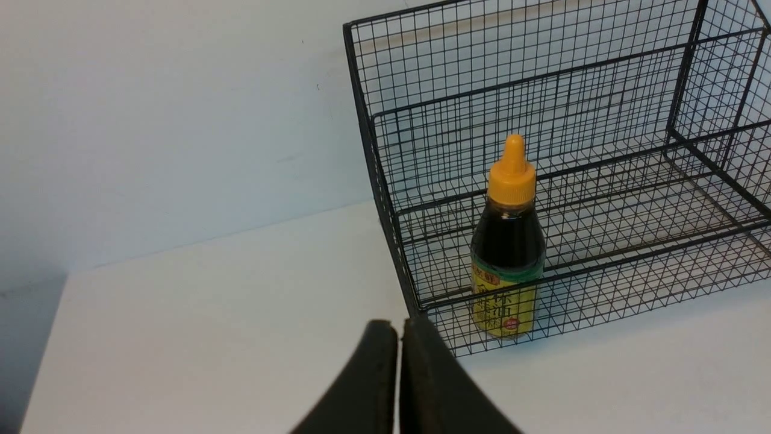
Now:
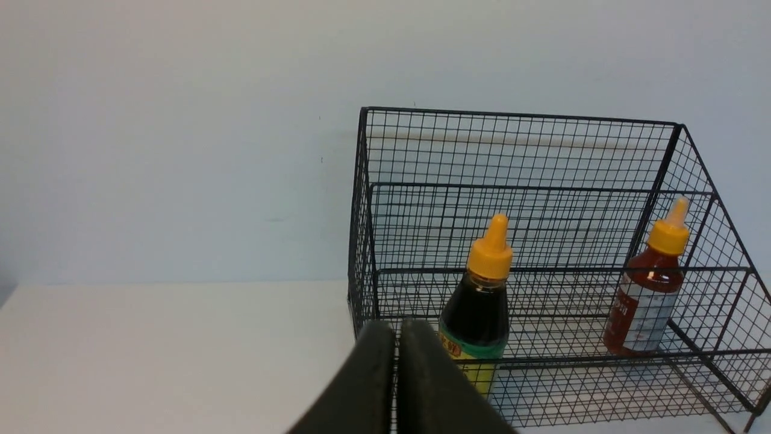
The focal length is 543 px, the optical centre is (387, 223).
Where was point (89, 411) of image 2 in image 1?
[162, 387]
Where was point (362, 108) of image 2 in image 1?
[345, 26]
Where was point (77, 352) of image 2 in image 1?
[137, 331]
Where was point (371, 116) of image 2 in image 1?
[357, 32]
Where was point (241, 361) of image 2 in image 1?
[289, 308]
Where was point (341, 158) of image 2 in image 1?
[338, 80]
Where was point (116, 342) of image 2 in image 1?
[170, 312]
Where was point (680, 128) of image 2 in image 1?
out of view
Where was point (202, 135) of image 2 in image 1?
[186, 93]
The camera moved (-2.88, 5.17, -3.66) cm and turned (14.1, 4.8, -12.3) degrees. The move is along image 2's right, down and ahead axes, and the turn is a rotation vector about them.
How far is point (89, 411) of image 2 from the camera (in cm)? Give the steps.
Match in image 1: (162, 387)
Lens distortion: small
With the camera's turn undone = (162, 387) rotated by (-14.1, -4.8, 12.3) degrees = (29, 490)
Disparity in y = 490 - 411 = 79 px
Pixels from centre = 490 - 223 = 267 px
Depth = (focal length · move down - pixels from centre · move ahead) / disparity = (543 · 5.17 - 267 · (-3.66)) / 79 = (2807.31 - (-977.22)) / 79 = 3784.53 / 79 = 47.9 cm
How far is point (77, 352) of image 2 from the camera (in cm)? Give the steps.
Match in image 1: (137, 331)
Lens distortion: small
With the camera's turn undone = (137, 331) rotated by (-14.1, -4.8, 12.3) degrees = (23, 418)
Disparity in y = 418 - 352 = 66 px
Pixels from centre = 418 - 223 = 195 px
Depth = (focal length · move down - pixels from centre · move ahead) / disparity = (543 · 5.17 - 195 · (-3.66)) / 66 = (2807.31 - (-713.7)) / 66 = 3521.01 / 66 = 53.3 cm
